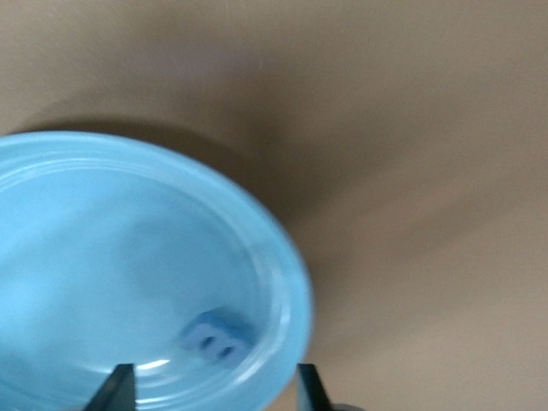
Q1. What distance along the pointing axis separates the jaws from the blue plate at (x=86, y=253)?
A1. 0.014m

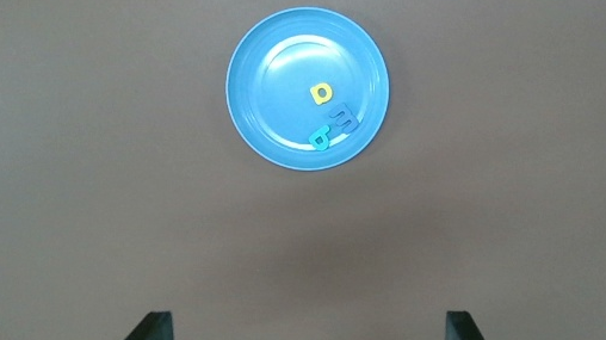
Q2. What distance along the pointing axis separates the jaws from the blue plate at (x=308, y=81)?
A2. 0.423m

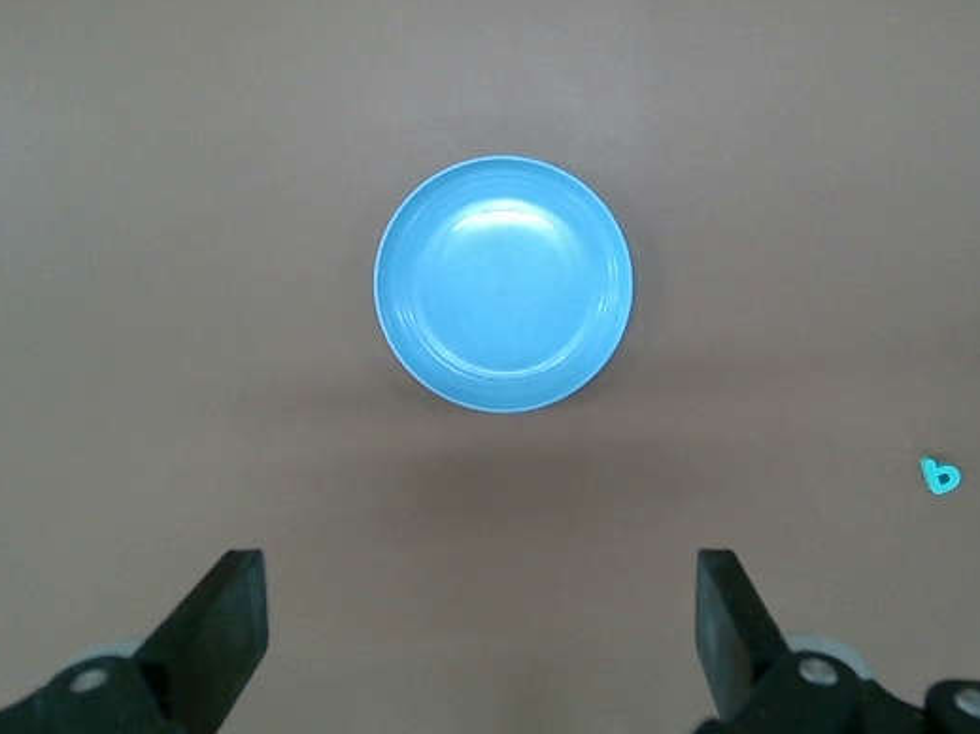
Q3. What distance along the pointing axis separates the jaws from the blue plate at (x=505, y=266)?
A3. 0.416m

